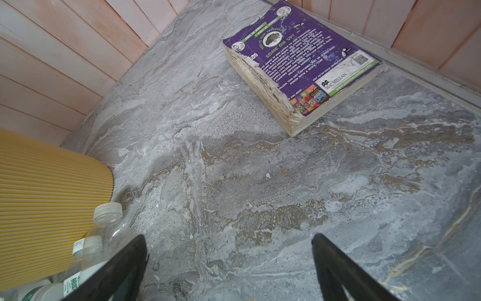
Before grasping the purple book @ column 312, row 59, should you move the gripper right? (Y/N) Y.
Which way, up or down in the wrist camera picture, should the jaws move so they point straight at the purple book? Up, in the camera frame.
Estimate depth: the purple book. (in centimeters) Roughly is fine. Approximately 23 centimetres.
